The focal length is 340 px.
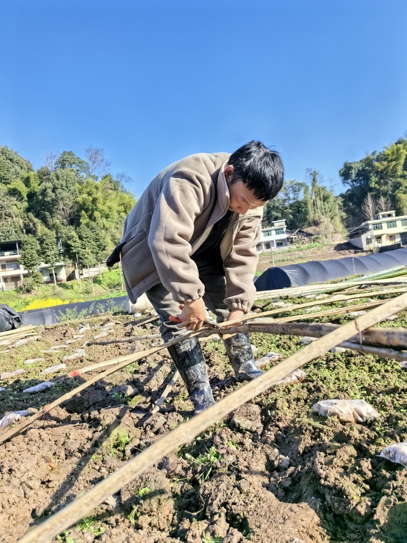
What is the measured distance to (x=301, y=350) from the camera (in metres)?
0.93

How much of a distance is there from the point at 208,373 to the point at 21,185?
47922 millimetres

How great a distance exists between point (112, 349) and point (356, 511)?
3441 millimetres

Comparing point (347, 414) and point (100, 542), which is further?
point (347, 414)

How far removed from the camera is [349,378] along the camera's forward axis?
215 cm

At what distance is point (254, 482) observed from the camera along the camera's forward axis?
1.42 meters

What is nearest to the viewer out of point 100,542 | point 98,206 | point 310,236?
point 100,542

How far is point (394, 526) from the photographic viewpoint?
1.11 m

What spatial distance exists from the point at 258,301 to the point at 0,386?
13.9 ft

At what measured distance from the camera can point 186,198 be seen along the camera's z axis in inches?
69.1

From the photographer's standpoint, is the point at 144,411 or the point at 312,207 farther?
the point at 312,207

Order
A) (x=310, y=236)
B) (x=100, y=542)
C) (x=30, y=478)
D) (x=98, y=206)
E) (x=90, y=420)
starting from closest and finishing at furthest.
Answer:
(x=100, y=542), (x=30, y=478), (x=90, y=420), (x=98, y=206), (x=310, y=236)

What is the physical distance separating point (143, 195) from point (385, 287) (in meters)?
3.85

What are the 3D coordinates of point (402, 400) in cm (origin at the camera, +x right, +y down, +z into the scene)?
(102, 66, 176)

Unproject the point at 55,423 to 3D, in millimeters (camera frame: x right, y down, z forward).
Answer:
(-954, 983, 2223)

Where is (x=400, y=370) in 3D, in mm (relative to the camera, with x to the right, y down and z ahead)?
(1237, 619, 2162)

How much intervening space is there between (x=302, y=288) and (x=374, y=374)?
4.12m

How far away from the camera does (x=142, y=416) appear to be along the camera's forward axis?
7.38ft

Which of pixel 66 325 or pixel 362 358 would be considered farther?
pixel 66 325

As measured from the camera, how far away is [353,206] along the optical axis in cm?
5478

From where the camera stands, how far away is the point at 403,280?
4848 mm

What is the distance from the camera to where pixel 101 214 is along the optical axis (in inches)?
1497

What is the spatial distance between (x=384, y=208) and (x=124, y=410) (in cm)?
5291
